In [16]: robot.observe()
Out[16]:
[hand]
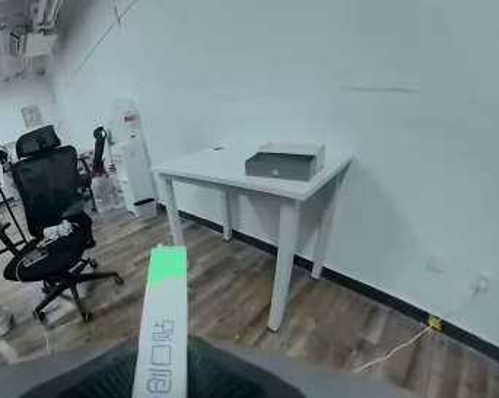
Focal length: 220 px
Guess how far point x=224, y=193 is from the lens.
161 cm
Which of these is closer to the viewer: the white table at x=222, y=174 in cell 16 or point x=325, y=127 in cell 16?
the white table at x=222, y=174 in cell 16
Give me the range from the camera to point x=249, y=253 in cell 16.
162 cm
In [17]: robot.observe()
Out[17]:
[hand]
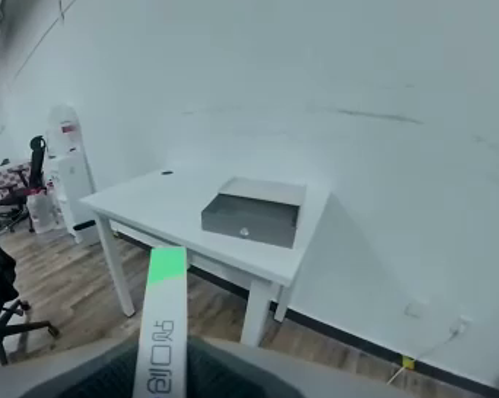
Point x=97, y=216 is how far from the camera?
77 cm
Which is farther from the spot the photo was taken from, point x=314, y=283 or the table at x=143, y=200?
point x=314, y=283
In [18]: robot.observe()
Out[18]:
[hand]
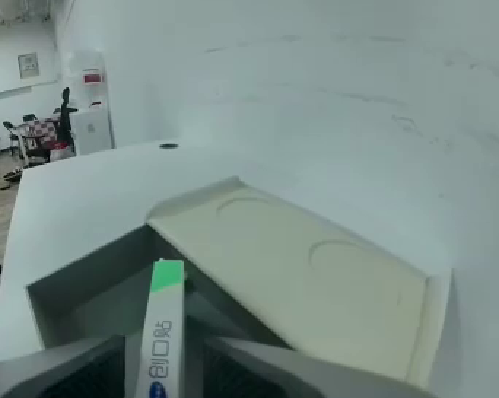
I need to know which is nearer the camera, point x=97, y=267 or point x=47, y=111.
point x=97, y=267
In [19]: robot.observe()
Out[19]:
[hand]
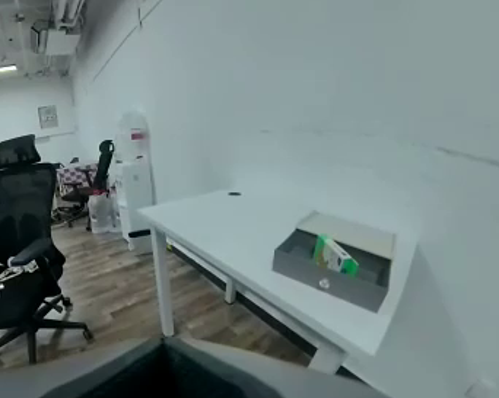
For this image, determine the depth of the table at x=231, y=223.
74 cm
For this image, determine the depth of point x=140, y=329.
100 cm
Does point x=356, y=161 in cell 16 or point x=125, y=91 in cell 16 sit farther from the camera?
point x=125, y=91 in cell 16
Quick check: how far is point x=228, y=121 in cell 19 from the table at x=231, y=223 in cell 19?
68 cm
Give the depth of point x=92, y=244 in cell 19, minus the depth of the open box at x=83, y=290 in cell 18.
168 cm
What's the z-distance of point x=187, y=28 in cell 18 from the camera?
64 cm
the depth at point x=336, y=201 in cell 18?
47 cm
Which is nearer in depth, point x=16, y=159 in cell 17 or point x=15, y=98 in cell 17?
point x=15, y=98 in cell 17
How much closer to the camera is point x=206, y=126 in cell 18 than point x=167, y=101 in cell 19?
81 cm
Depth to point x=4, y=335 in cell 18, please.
9 cm
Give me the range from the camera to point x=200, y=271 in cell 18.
15 cm
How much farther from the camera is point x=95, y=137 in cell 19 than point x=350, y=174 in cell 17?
201 cm
